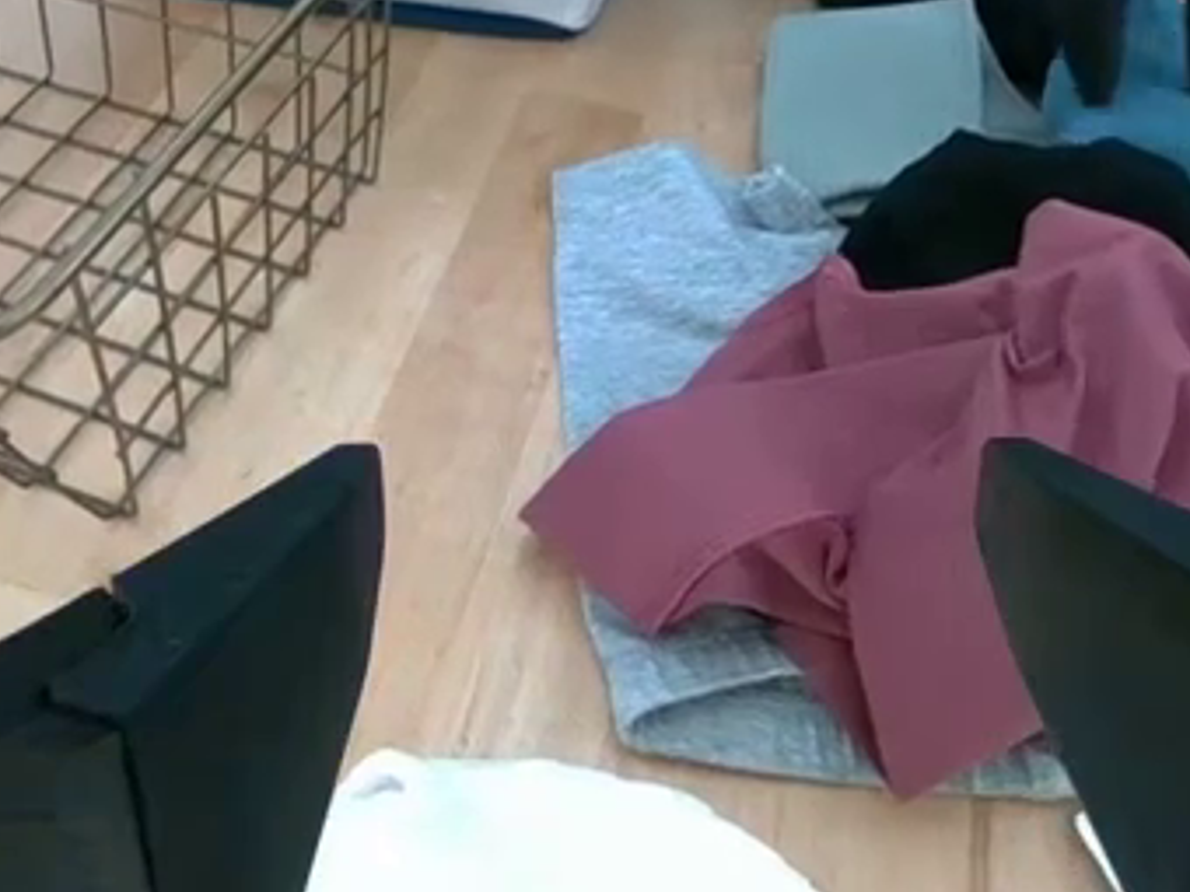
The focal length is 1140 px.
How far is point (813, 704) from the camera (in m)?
0.294
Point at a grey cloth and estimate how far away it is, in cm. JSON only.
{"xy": [687, 239], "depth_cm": 38.7}
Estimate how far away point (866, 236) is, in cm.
34.3
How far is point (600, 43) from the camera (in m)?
0.490
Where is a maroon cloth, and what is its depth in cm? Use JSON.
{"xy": [775, 494], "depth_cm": 27.8}
